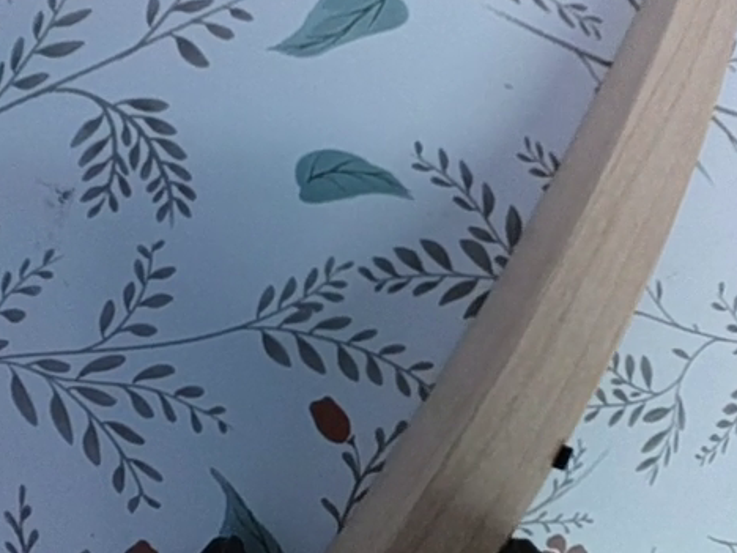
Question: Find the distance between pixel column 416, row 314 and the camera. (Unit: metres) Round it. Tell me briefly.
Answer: Somewhere near 0.11 m.

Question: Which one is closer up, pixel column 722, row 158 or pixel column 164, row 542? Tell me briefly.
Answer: It's pixel column 164, row 542.

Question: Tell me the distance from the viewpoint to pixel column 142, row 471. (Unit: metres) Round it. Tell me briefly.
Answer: Roughly 0.09 m from the viewpoint.

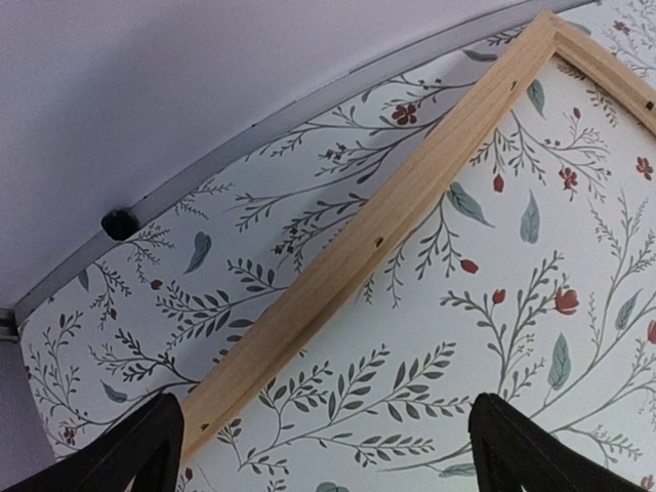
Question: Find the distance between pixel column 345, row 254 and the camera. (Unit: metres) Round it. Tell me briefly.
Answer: Somewhere near 0.16 m.

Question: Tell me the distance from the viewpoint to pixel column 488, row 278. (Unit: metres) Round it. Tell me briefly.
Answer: Roughly 0.17 m from the viewpoint.

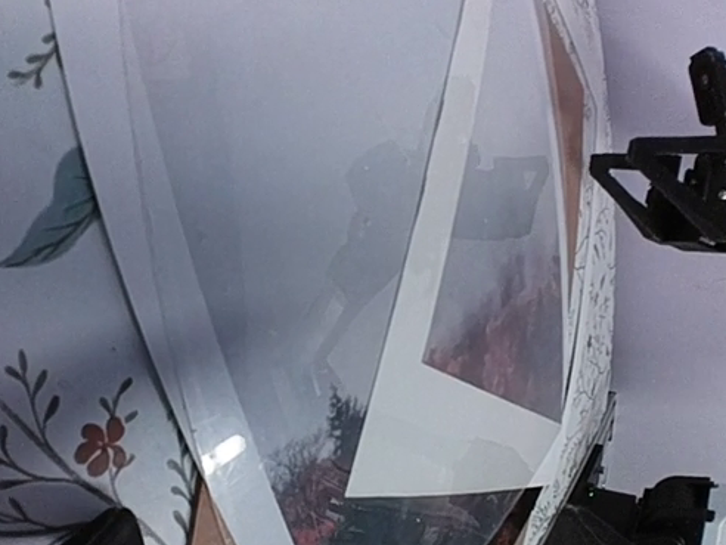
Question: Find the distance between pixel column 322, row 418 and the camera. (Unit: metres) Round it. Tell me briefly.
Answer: Somewhere near 0.14 m.

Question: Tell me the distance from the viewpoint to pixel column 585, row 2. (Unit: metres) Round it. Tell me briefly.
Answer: Roughly 0.44 m from the viewpoint.

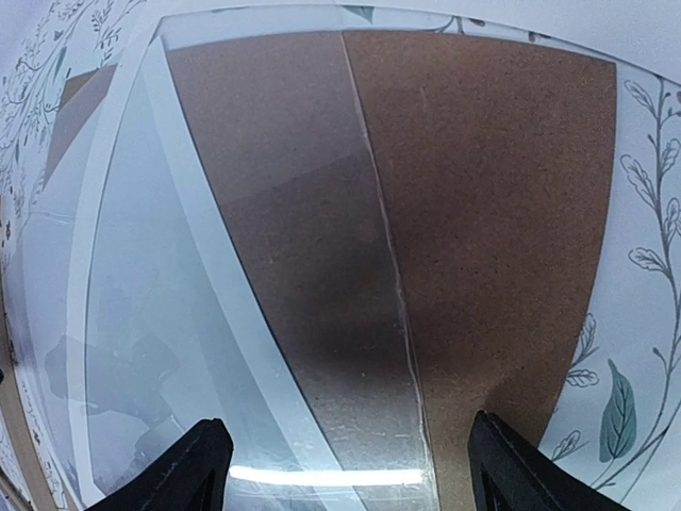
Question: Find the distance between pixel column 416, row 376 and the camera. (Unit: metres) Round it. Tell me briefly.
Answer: Somewhere near 0.10 m.

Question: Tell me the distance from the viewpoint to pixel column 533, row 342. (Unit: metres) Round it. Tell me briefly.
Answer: Roughly 0.09 m from the viewpoint.

